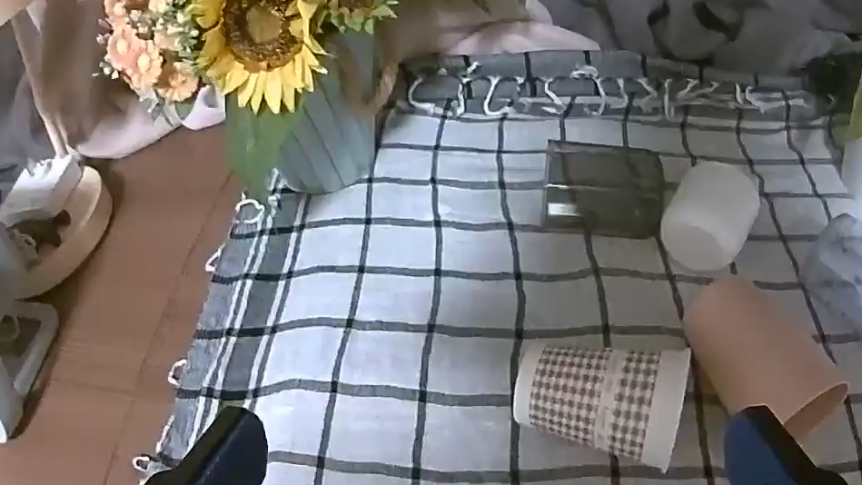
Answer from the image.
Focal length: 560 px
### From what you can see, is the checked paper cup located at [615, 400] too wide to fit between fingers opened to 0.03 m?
yes

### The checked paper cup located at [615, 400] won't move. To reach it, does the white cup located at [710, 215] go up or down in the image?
down

